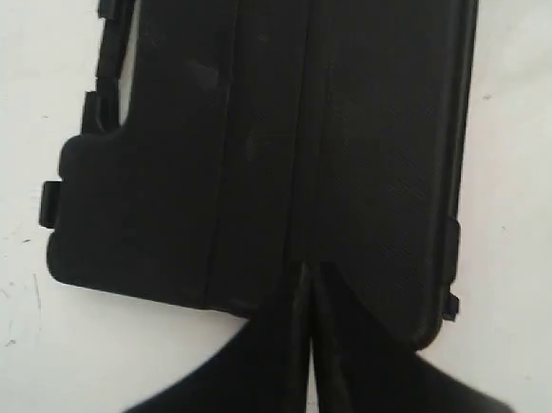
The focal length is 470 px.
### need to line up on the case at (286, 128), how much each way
Move the gripper 0.8 cm left and 2.2 cm up.

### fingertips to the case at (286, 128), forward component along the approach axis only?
Something like 13.4 cm.

